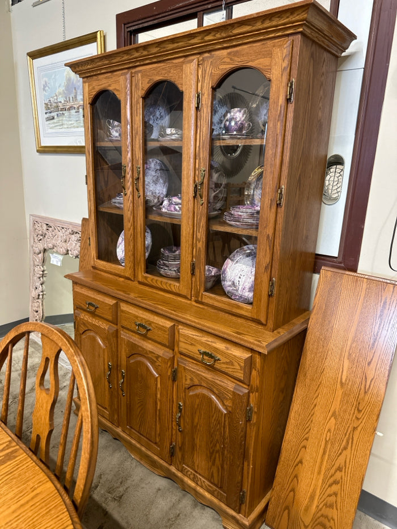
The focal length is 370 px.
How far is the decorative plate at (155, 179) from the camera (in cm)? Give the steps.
Endpoints: (154, 158), (154, 206)
Real size ≈ 20.8 cm
Size in the image = 206 - 158 = 48 px
Depth = focal length · real size / size in the image = 370 · 20.8 / 48 = 160.3 cm
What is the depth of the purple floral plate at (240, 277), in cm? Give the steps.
Endpoints: (247, 245), (242, 303)
Real size ≈ 21.9 cm
Size in the image = √((247 - 242)² + (303 - 245)²) = 58 px
Depth = focal length · real size / size in the image = 370 · 21.9 / 58 = 139.7 cm
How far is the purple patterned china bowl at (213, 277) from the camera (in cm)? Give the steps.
Endpoints: (207, 265), (207, 290)
Real size ≈ 10.0 cm
Size in the image = 290 - 265 = 25 px
Depth = focal length · real size / size in the image = 370 · 10.0 / 25 = 148.0 cm
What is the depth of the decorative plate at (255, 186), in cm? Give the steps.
Endpoints: (262, 164), (258, 208)
Real size ≈ 15.8 cm
Size in the image = √((262 - 258)² + (208 - 164)²) = 44 px
Depth = focal length · real size / size in the image = 370 · 15.8 / 44 = 132.9 cm
